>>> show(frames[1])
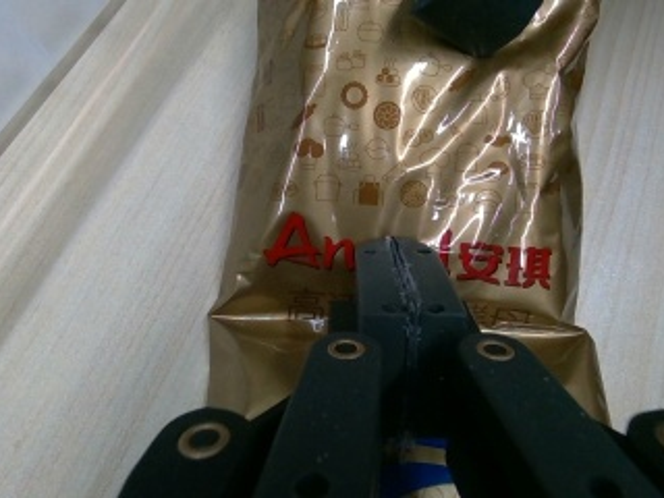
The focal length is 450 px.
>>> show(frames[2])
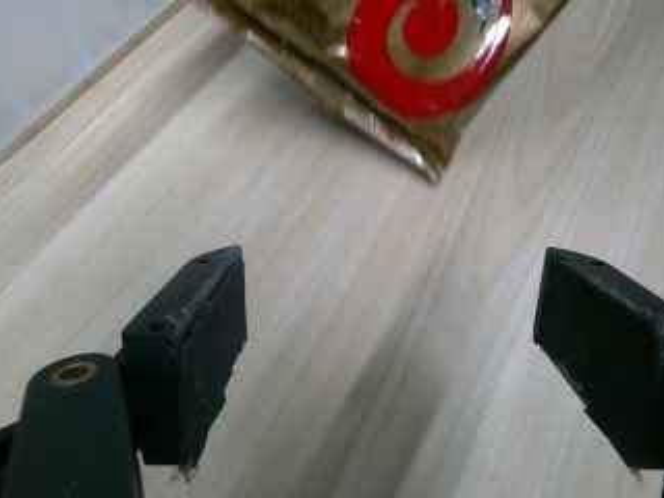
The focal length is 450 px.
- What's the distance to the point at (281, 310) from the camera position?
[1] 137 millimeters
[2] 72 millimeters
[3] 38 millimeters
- 1
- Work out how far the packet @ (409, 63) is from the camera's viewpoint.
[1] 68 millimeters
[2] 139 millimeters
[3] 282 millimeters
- 2
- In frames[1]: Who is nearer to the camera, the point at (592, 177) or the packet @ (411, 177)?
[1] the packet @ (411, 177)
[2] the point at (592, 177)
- 1
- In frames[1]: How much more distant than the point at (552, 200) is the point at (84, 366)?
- 21 millimeters
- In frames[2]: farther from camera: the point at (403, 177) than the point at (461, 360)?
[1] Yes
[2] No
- 1
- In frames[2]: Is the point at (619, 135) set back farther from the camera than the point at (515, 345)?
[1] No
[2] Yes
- 2
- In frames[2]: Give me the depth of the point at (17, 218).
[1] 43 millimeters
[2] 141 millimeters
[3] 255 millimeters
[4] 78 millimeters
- 2
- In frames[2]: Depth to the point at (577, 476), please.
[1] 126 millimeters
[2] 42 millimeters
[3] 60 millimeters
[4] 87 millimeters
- 1
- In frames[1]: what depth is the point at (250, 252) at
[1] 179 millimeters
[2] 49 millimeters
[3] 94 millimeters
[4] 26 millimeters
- 3
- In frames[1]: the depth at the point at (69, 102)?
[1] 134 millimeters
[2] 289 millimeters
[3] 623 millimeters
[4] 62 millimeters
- 1
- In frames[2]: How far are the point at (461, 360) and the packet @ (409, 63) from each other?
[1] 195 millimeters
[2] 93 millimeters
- 2
